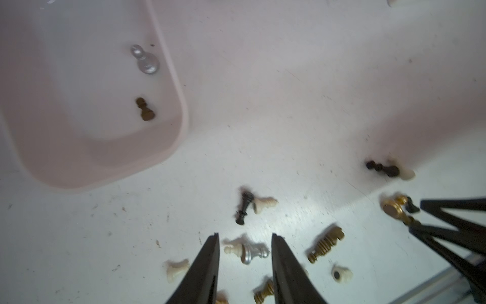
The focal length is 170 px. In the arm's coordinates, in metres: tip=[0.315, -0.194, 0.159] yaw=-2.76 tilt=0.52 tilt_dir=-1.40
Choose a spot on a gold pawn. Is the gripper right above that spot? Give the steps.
Gold pawn: pixel (335, 234)
Where the gripper would land: (231, 192)
Error right in the picture ≈ 0.150 m
Error up in the picture ≈ -0.061 m
Picture right, in the arm's axes = (cos(yaw), sin(yaw)) = (cos(-2.76), sin(-2.76)) = (-0.928, -0.372)
Picture up, in the arm's axes = (-sin(yaw), cos(yaw)) = (0.372, -0.928)
Move = error right × picture right + error up × picture up = 0.150 × (-0.928, -0.372) + (-0.061) × (0.372, -0.928) = (-0.162, 0.001) m
Target = tip + move = (0.315, -0.194) + (-0.162, 0.001) = (0.153, -0.193) m
Length of the move = √((-0.162)² + 0.001²) = 0.162 m
Lined up (within 0.02 m)? 0.162 ≥ 0.02, so no
